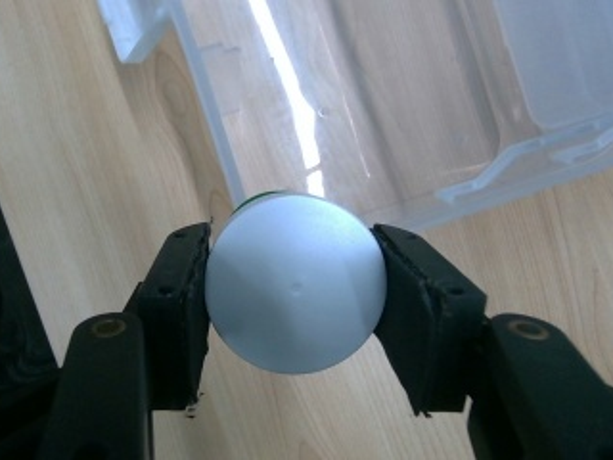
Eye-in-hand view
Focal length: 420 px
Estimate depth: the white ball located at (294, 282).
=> 8.9 centimeters
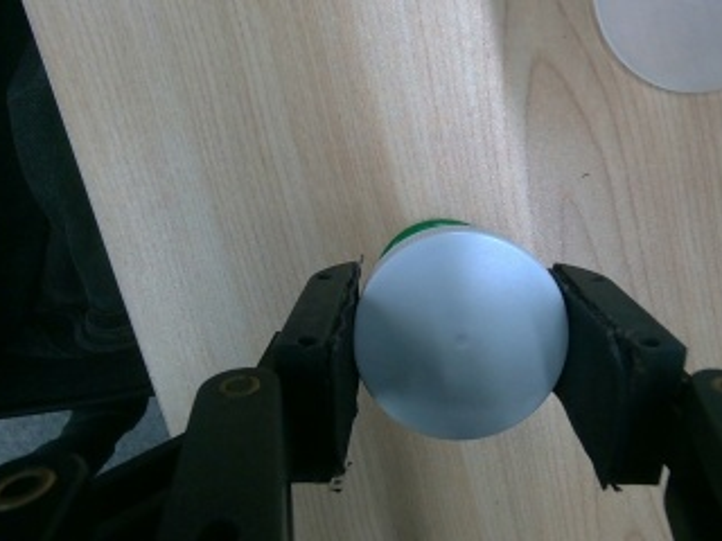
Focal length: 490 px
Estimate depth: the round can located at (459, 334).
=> 8.6 centimeters
